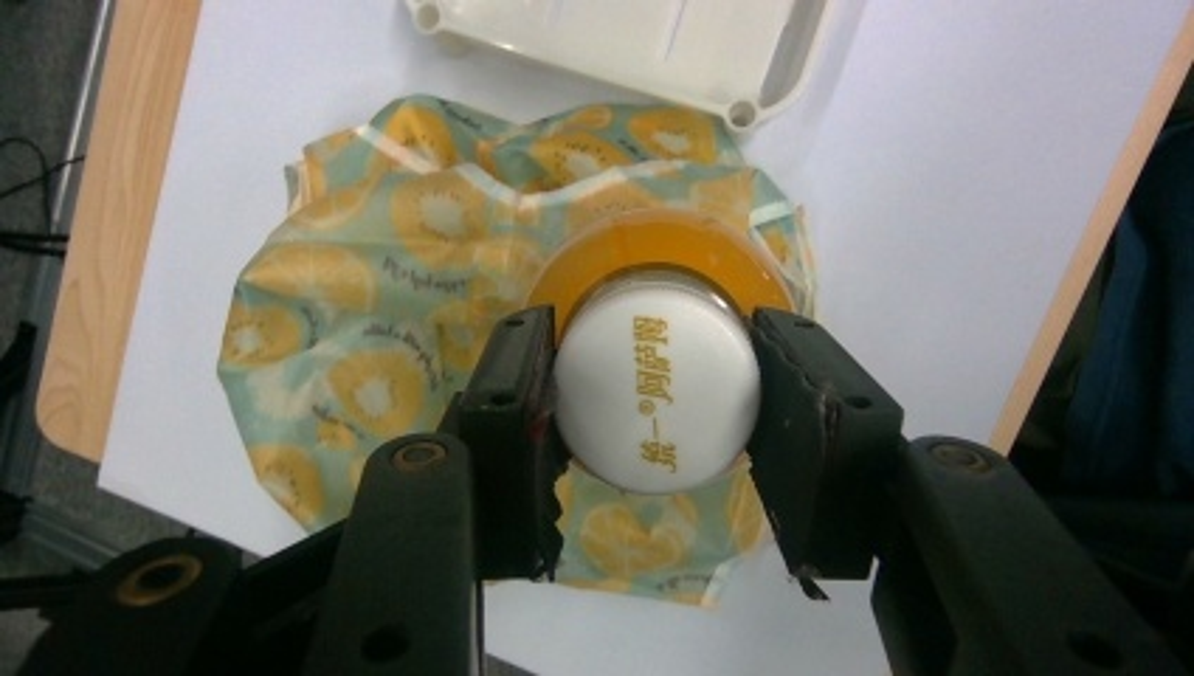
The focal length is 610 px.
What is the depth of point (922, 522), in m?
0.064
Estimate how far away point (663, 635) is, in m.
0.354
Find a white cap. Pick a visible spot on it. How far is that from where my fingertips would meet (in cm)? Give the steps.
Where the fingertips would meet: at (649, 379), depth: about 11.4 cm
White cap: at (657, 367), depth: about 9.2 cm
Ahead = object depth - fingertip depth = 9.2 - 11.4 = -2.2 cm
Right of the fingertips: about -0.1 cm
Down from the fingertips: about -0.3 cm
Total distance = sqrt(ahead^2 + right^2 + down^2) = sqrt((-2.2)^2 + (-0.1)^2 + (-0.3)^2) = 2.2 cm
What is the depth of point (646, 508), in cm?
26.0
